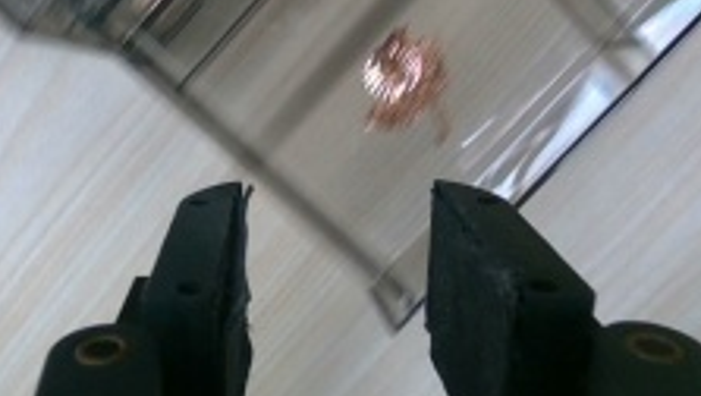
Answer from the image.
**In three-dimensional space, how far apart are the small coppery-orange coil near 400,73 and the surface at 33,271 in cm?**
13.9cm

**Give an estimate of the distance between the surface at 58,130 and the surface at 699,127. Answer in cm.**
21.0cm

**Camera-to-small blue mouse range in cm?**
Can't see any small blue mouse

